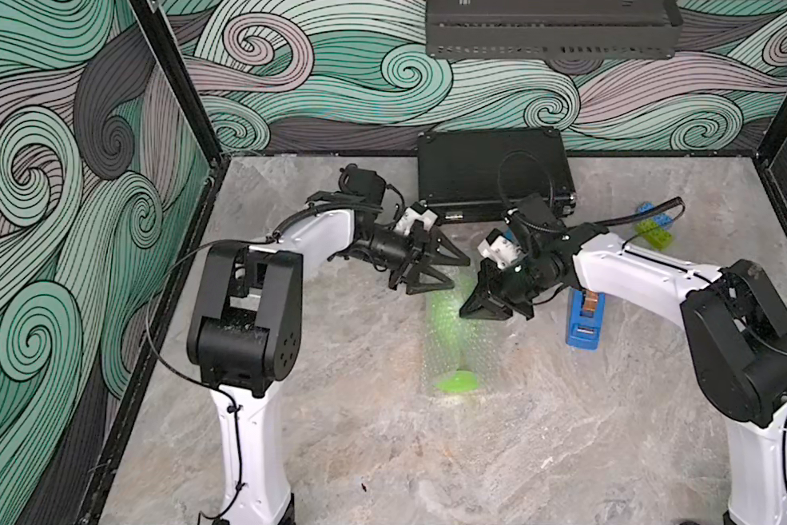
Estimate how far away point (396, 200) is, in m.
0.901
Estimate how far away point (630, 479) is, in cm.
82.2
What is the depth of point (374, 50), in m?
1.101
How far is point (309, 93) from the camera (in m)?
1.156
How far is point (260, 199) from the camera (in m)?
1.165
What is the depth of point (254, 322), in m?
0.566
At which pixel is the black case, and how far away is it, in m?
(495, 182), 0.818 m
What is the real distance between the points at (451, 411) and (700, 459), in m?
0.368
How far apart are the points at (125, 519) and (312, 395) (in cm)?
28.6
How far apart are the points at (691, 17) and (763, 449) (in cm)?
75.7
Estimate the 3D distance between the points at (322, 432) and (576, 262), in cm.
47.3
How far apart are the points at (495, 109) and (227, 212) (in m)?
0.577
